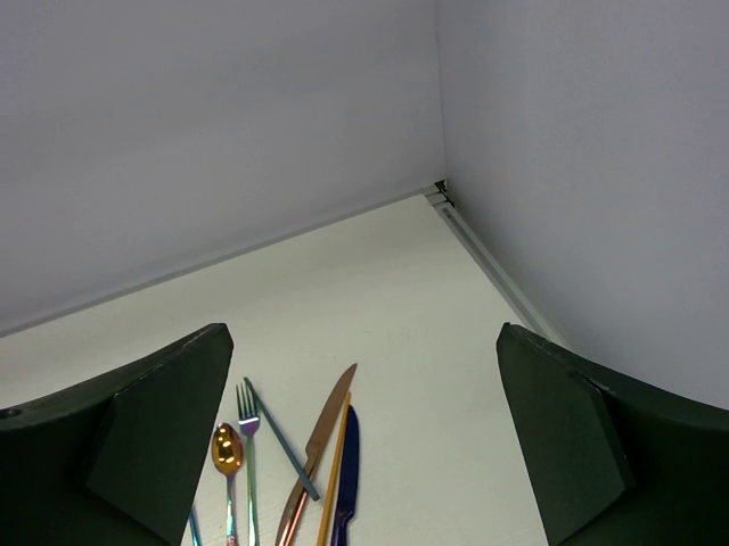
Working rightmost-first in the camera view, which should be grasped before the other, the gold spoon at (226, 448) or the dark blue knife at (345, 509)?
The dark blue knife
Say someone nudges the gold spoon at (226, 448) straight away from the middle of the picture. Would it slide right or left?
Left
